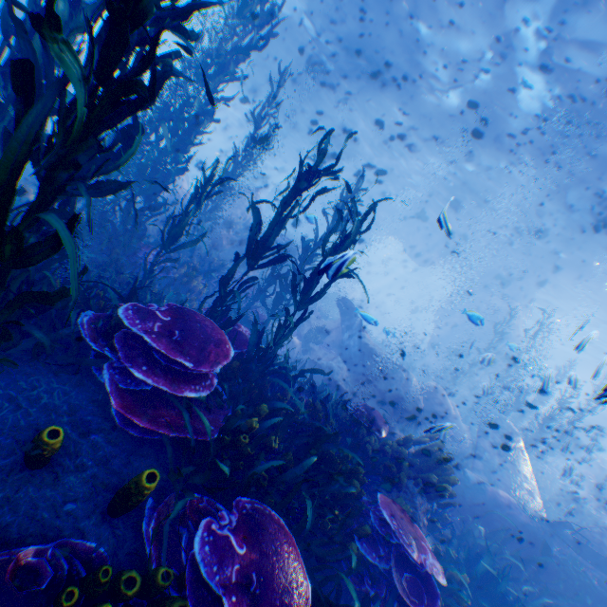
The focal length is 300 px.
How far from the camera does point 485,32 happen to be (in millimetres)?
10062

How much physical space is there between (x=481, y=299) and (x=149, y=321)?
3021cm

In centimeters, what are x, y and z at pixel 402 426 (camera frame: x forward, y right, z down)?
(1118, 365, 452)

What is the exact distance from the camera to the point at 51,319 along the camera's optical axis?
11.4ft

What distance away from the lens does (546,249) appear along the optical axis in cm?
2014

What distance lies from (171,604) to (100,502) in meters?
1.05

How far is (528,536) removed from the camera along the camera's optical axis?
24.8 ft

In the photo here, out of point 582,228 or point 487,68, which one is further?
point 582,228

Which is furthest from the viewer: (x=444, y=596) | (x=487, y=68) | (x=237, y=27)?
(x=487, y=68)

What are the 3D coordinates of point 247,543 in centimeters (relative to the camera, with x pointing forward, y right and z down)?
(239, -44, 190)

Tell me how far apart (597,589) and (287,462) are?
29.7 ft

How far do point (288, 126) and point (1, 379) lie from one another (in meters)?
34.4

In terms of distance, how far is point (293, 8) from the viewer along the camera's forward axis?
14953 mm

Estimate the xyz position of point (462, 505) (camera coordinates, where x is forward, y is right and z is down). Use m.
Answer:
(8.11, 4.24, 5.41)

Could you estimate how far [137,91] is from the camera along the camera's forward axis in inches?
66.8

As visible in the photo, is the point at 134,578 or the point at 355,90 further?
the point at 355,90

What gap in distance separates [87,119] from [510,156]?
17887 millimetres

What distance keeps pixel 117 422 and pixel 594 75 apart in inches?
577

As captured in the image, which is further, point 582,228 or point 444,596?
point 582,228

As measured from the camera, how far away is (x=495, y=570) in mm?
5383

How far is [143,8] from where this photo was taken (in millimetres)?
1577

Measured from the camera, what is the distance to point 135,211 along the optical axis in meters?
2.88

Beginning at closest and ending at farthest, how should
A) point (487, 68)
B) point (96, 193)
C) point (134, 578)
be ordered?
1. point (134, 578)
2. point (96, 193)
3. point (487, 68)
